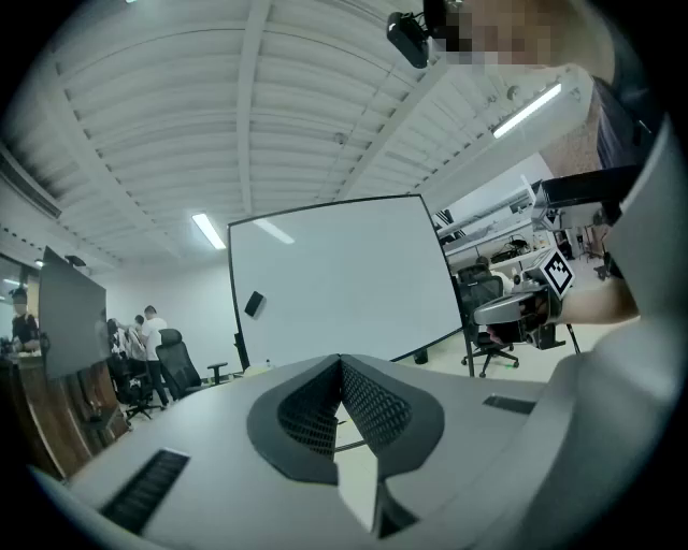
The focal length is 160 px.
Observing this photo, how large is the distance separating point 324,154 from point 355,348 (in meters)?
2.156

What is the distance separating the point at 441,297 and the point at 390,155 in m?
2.184

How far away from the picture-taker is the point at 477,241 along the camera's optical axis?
3.142 m

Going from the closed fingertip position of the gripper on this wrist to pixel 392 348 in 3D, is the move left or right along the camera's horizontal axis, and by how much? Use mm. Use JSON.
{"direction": "right", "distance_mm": 252}

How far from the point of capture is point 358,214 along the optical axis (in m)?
0.869

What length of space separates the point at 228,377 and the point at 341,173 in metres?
4.414

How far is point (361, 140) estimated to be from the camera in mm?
1670

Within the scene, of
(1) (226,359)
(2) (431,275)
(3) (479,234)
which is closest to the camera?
(2) (431,275)

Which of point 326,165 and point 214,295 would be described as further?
point 214,295

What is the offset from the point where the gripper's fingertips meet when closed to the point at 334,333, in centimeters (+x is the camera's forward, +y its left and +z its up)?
(61.9, 3.8, -23.4)

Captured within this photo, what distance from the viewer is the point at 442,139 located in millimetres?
1736

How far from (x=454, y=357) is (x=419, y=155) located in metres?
3.041

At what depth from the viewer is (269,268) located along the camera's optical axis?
74.8 cm

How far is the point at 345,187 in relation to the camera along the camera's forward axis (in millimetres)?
2475

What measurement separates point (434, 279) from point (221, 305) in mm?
3787

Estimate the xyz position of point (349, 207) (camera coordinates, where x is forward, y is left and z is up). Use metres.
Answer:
(0.870, -0.049, 0.362)

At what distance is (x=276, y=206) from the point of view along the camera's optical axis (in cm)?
261.1

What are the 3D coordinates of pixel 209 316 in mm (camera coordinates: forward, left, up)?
(2796, 2781, -932)

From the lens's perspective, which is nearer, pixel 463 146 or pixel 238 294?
pixel 238 294

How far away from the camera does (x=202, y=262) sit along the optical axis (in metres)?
2.969

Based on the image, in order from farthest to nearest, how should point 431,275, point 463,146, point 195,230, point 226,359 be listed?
point 226,359, point 195,230, point 463,146, point 431,275

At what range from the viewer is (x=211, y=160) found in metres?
1.302

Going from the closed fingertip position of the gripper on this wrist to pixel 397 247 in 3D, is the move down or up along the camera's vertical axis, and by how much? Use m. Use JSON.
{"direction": "up", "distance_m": 0.190}

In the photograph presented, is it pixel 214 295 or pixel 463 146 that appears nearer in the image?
pixel 463 146

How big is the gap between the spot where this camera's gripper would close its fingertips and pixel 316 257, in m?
0.705

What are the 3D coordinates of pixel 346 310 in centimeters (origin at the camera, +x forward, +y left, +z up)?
(75.8, -2.6, -18.5)

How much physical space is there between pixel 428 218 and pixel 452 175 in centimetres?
252.6
